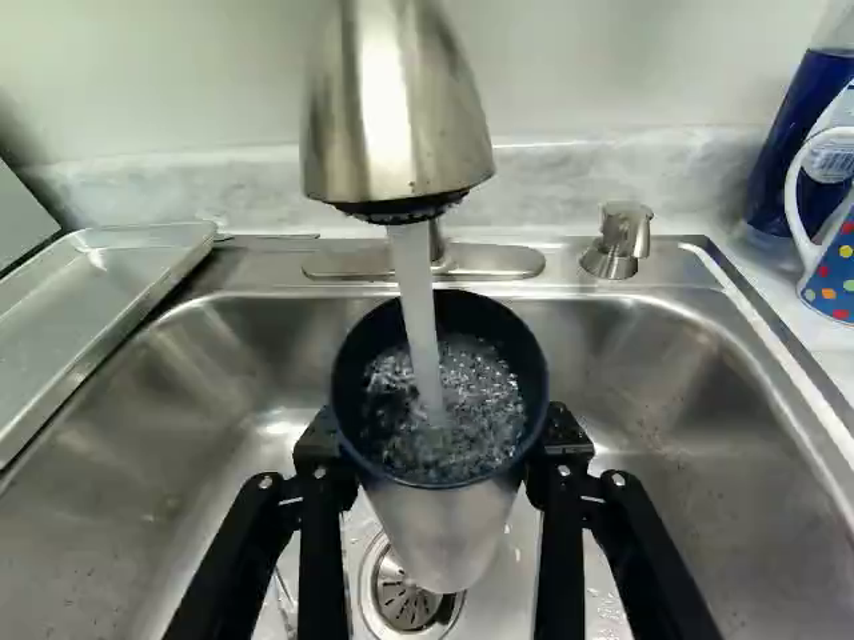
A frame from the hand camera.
**I'd like to know the width of the faucet at pixel column 615, row 252. [inches] A rough figure will do.**
2

**Depth of the faucet at pixel column 615, row 252 from the viewer? [inches] A rough figure will do.**
12

**Please estimate how far the faucet at pixel column 615, row 252 lies from the drain at pixel column 398, row 610. [inches] A rough figure will do.**
16

**Give me the depth of the sink basin at pixel column 689, row 400. [inches] A rough figure will do.**
11

